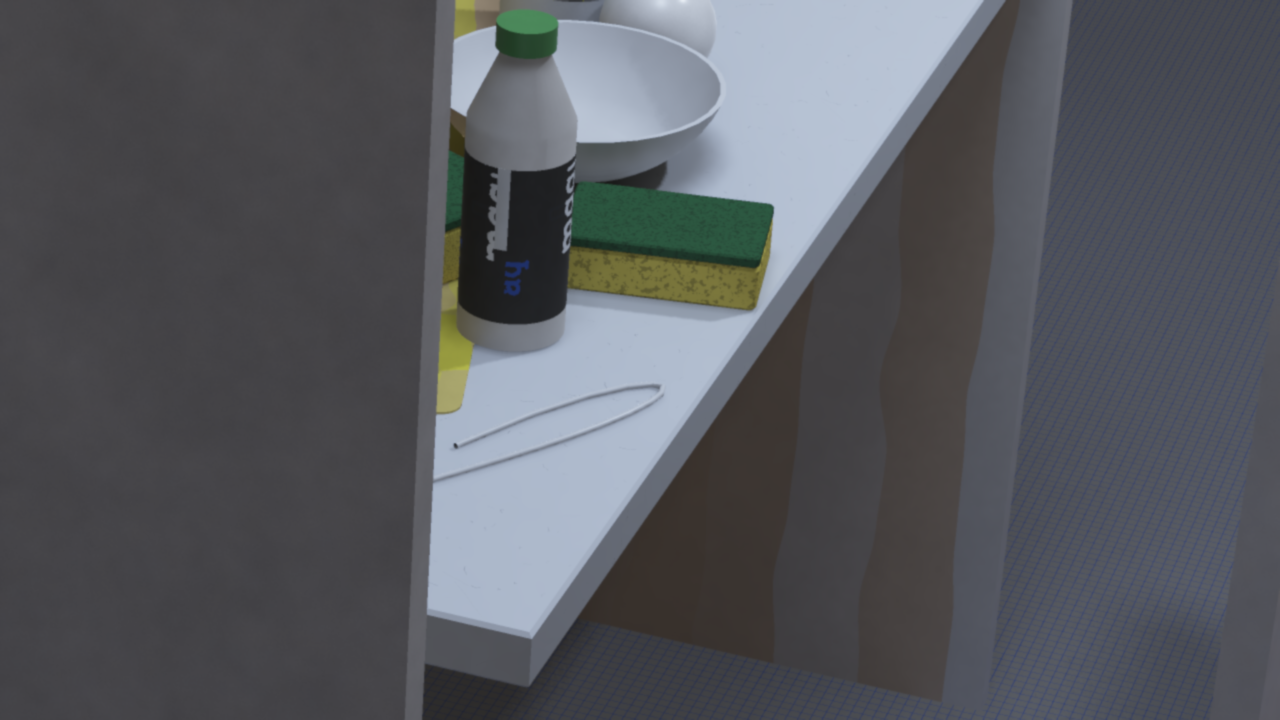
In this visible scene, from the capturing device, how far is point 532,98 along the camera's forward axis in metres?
1.985

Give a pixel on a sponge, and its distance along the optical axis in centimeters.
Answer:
(669, 245), 208.9 centimeters

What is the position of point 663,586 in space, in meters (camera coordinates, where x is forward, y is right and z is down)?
(3.004, 0.017, 0.165)

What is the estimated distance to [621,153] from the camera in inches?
85.39

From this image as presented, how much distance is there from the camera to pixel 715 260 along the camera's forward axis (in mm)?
2086

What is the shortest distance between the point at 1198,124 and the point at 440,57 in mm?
2493

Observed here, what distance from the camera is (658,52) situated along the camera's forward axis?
2286 millimetres

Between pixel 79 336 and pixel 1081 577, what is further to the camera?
pixel 1081 577

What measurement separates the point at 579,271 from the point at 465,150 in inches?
4.64

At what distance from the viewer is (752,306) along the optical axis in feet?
6.874

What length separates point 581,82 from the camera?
7.526 feet

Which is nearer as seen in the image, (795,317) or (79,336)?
(79,336)

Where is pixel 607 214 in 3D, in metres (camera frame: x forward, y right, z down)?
(2.116, -0.017, -0.075)

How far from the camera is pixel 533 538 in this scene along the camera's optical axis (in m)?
1.881

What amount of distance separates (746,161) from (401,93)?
0.776 metres

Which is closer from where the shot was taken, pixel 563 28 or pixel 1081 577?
pixel 563 28

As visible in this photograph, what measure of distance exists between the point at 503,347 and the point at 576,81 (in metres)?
0.298

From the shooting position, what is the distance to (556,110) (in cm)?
199.2
